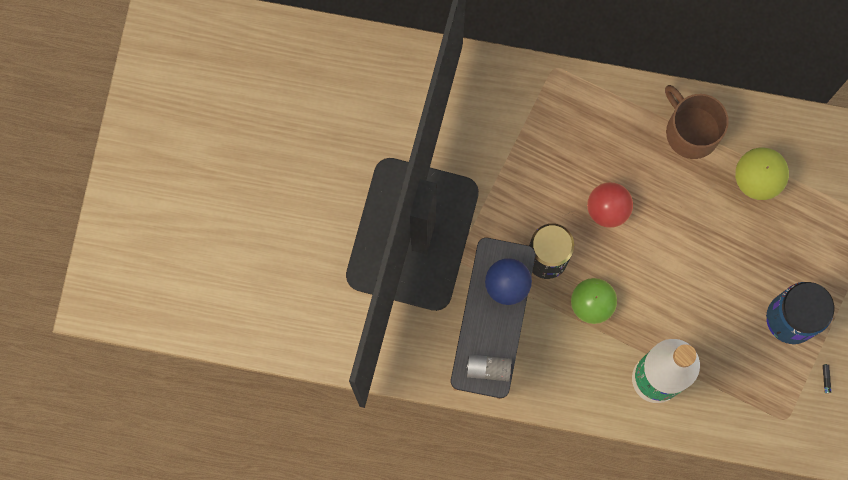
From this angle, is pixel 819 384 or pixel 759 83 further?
pixel 759 83

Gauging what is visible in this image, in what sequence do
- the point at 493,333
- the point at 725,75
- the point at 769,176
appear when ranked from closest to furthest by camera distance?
the point at 493,333 < the point at 769,176 < the point at 725,75

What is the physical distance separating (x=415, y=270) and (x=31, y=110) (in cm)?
122.3

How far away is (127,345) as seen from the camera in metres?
2.632

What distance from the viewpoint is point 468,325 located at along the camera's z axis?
7.987 ft

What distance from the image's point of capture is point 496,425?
3.384 m

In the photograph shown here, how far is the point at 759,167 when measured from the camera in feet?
8.549

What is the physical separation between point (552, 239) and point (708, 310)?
0.294 metres

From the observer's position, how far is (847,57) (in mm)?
3118

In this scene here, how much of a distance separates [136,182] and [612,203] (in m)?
0.752

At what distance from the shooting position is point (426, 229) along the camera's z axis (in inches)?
96.46

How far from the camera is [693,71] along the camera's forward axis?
11.057 feet

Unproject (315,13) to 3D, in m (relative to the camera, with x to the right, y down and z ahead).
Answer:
(-0.176, -0.367, 2.733)

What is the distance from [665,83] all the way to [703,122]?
0.289 feet

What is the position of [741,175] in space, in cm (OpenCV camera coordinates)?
(49.3, -10.0, 262.2)

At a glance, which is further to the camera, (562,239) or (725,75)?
(725,75)

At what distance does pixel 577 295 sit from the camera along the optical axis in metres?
2.590
